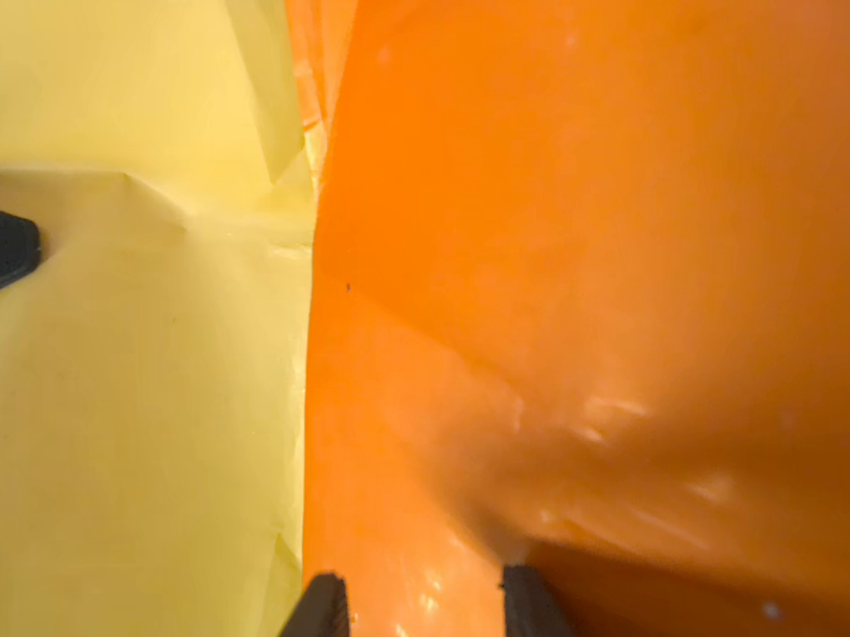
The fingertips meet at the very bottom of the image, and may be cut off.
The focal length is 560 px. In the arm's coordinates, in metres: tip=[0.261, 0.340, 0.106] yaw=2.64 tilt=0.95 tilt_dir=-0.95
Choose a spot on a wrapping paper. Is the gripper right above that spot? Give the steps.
Wrapping paper: at (676, 361)
Going straight down, the gripper lands at: (480, 572)
Error right in the picture: about 0.031 m
Error up in the picture: about 0.042 m
Picture right, in the arm's axes = (cos(yaw), sin(yaw)) = (cos(2.64), sin(2.64)) = (-0.877, 0.481)
Picture up, in the arm's axes = (-sin(yaw), cos(yaw)) = (-0.481, -0.877)
Move = error right * picture right + error up * picture up = 0.031 * (-0.877, 0.481) + 0.042 * (-0.481, -0.877) = (-0.047, -0.022) m
New position = tip + move = (0.261, 0.340) + (-0.047, -0.022) = (0.214, 0.318) m
Distance to move = sqrt((-0.047)^2 + (-0.022)^2) = 0.052 m
Lined up (within 0.02 m)? 0.052 >= 0.02, so no
